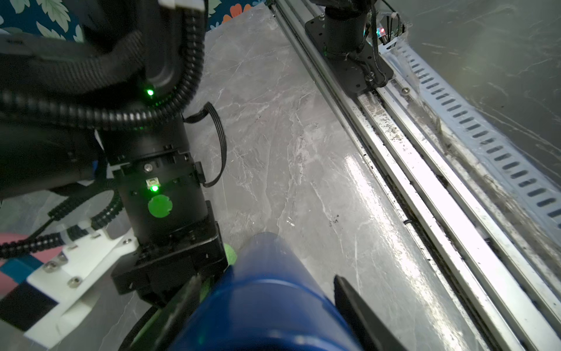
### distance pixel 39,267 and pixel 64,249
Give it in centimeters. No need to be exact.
2 centimeters

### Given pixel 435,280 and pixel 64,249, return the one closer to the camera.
pixel 64,249

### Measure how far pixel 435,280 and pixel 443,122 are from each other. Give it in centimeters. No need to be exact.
18 centimeters

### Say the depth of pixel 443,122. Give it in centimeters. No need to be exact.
26 centimeters

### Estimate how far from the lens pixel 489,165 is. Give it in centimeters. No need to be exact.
23 centimeters

